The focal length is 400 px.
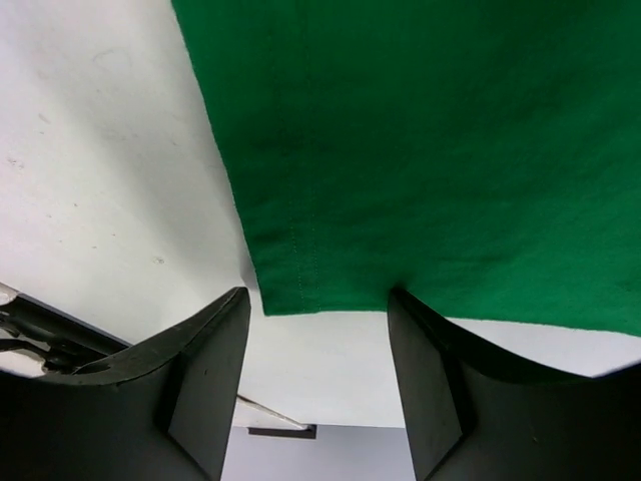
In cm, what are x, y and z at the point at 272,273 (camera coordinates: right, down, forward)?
(-1.5, 1.1, 13.2)

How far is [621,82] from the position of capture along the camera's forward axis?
6.8 cm

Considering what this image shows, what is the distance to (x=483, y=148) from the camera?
82 millimetres

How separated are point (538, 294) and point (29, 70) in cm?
15.3

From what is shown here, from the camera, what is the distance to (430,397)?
89 mm

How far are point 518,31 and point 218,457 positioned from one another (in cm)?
11.7

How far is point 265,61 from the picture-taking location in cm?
6.9

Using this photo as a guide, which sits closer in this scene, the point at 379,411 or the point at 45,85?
the point at 45,85

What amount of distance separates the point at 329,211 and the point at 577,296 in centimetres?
9.4

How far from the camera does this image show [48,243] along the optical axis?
137mm

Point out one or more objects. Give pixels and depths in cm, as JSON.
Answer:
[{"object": "bright green cloth t-shirt", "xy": [421, 150], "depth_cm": 8.4}, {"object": "white worktop", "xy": [101, 150], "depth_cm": 9.5}]

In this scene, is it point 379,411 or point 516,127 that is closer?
point 516,127

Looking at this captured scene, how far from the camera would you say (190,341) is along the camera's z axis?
9.1 cm

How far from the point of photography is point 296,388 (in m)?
0.299

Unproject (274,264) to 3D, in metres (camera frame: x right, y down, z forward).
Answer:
(-0.013, 0.008, 0.127)

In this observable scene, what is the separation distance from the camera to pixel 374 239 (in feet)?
0.372

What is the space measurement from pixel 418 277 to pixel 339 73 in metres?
0.078
